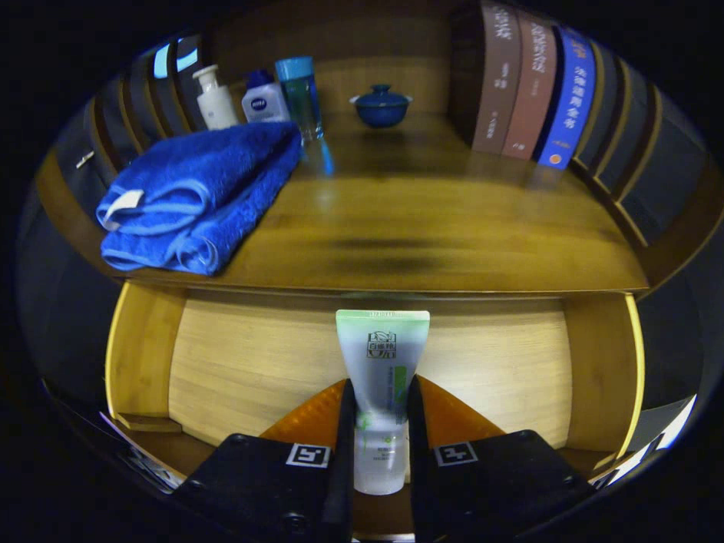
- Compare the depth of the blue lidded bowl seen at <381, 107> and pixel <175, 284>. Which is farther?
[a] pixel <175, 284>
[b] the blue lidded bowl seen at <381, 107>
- b
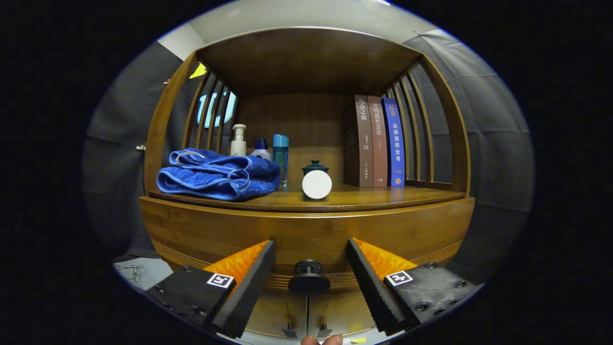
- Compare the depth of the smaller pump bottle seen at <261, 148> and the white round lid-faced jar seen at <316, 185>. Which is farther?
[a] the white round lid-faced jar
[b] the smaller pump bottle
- b
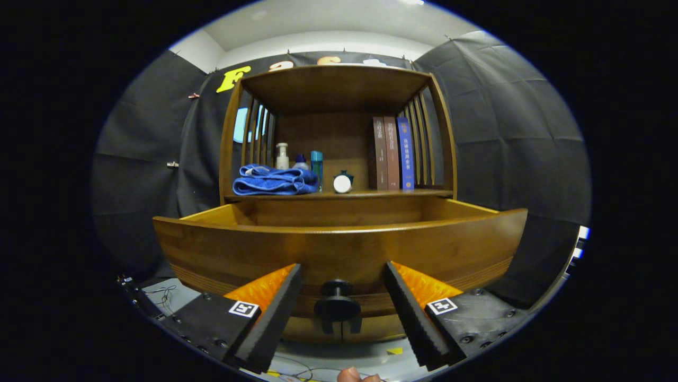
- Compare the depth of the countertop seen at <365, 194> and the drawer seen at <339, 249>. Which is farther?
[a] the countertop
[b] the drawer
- a
